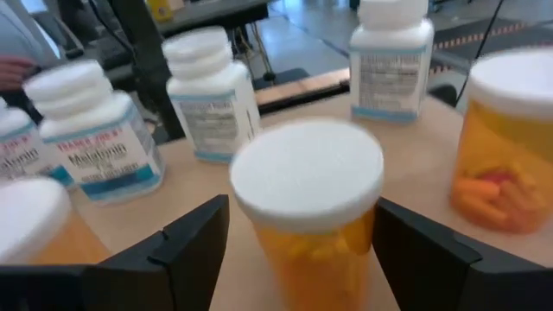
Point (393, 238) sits 3 inches from the camera.
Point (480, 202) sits 5 inches from the camera.
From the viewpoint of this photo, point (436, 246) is 3 inches away.
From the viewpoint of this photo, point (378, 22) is 7 inches away.
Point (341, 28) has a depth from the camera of 119 inches.
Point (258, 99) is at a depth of 25 inches.
